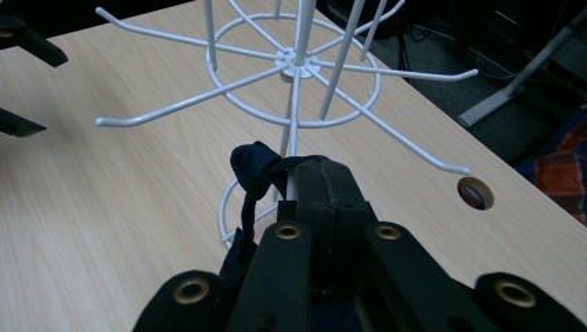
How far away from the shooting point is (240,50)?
0.169 m

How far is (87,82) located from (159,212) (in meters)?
0.232

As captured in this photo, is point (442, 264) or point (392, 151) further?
point (392, 151)

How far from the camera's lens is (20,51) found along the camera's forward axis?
1.395 feet

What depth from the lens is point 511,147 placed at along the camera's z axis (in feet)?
4.035

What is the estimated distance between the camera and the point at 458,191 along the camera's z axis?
395 millimetres

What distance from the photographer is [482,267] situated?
0.332 m

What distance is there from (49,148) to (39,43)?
11.7 cm

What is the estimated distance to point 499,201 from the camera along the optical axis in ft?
1.255

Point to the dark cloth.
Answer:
[255,166]

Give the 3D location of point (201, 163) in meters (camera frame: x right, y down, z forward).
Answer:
(-0.110, -0.002, 0.361)

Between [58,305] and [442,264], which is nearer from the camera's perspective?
[58,305]

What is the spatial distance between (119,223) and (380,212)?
0.286 meters

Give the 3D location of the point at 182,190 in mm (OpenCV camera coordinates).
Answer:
(-125, 28, 340)

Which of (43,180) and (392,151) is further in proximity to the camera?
(392,151)

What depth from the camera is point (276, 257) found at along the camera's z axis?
0.065m

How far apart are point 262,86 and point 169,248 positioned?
0.256 m

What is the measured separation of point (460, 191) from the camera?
396mm
